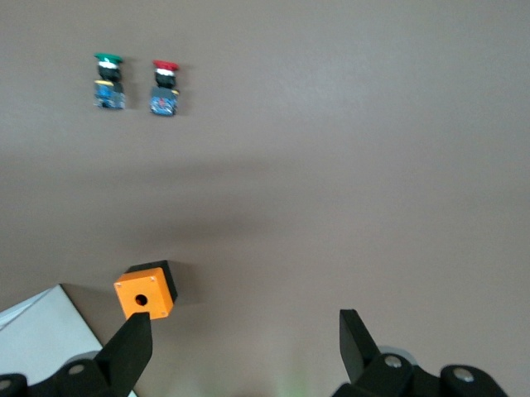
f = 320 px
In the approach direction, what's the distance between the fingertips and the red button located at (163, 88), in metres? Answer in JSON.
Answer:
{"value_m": 0.351}
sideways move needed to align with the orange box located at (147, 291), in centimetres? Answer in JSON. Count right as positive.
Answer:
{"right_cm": -18.4}
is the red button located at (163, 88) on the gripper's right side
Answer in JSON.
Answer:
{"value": false}
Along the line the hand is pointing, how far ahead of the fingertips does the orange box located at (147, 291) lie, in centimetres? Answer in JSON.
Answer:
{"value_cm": 35.5}
